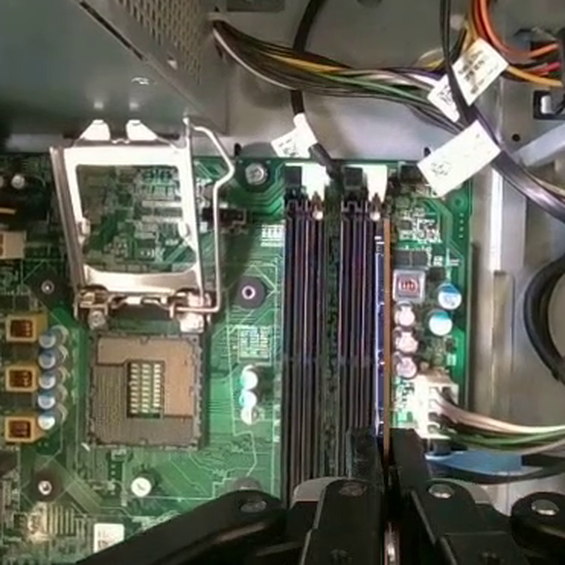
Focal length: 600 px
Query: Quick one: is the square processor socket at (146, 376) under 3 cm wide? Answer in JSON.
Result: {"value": false}
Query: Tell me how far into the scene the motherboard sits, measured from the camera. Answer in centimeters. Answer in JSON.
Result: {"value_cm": 21.5}
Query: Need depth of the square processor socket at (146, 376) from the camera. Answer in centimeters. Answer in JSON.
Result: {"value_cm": 22.2}
